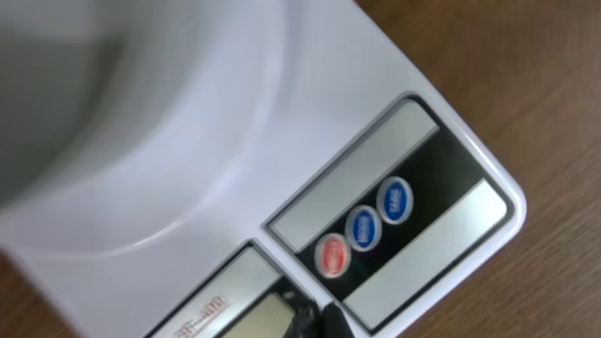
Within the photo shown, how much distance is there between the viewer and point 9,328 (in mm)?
180

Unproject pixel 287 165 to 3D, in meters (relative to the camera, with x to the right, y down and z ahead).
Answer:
(-0.004, -0.001, 0.135)

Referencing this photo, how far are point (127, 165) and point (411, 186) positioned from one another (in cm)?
9.1

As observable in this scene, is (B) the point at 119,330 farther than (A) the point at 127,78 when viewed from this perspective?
Yes

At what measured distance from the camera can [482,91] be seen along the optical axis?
14.6 cm

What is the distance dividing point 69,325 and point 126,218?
84mm

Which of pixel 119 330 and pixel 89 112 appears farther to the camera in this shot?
pixel 119 330

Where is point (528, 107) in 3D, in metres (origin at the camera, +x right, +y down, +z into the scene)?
(0.085, -0.023, 0.143)

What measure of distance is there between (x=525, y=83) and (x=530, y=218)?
50mm

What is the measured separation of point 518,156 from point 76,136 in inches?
5.96

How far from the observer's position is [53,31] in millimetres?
128

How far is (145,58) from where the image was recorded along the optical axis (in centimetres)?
12.3

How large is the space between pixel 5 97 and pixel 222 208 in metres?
0.07

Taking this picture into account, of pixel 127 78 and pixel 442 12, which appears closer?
pixel 127 78

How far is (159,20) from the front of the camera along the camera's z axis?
0.12m

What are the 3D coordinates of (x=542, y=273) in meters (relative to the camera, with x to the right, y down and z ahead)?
(0.092, 0.040, 0.143)

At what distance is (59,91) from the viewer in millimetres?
128

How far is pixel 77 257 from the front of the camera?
5.23 inches

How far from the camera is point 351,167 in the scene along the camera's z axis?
13.3 cm

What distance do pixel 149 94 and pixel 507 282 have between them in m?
0.14

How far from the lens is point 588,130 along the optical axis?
0.14m
